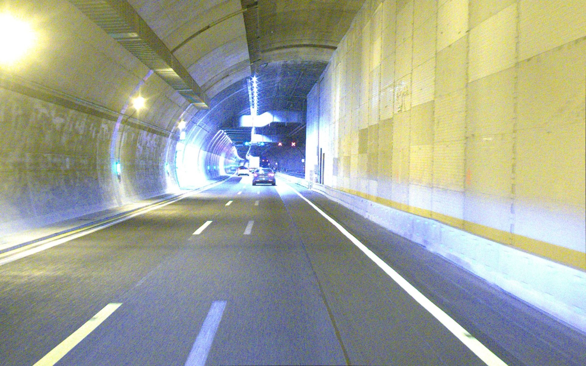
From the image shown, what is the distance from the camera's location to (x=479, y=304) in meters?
11.8

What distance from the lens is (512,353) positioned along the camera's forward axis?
28.5 feet

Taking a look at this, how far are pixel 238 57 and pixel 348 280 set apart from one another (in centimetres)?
3665

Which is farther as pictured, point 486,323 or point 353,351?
point 486,323

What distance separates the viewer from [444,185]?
23400 millimetres

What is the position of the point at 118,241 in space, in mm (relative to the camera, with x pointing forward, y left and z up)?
(21223, 3491, -1256)

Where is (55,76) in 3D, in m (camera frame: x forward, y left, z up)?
(24.41, 5.51, 2.39)

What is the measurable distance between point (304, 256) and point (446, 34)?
8095mm

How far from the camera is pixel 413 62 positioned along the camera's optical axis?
29.6 m

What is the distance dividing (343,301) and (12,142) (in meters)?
12.3

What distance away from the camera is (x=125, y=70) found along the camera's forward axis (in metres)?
32.0

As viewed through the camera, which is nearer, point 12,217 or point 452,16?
point 12,217

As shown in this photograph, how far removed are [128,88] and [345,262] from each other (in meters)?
19.1

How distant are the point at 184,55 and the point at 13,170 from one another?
1714 cm

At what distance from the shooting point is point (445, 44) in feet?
78.1

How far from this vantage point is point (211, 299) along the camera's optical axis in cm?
1203

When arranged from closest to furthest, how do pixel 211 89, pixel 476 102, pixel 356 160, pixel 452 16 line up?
pixel 476 102 < pixel 452 16 < pixel 356 160 < pixel 211 89

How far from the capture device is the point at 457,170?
2169 cm

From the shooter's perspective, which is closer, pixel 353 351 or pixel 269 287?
pixel 353 351

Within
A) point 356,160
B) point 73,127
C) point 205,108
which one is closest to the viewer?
point 73,127

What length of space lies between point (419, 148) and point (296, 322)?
18.1 metres

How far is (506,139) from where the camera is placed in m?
17.0

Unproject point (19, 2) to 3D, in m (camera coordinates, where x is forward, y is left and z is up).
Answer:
(18.85, 4.89, 3.17)
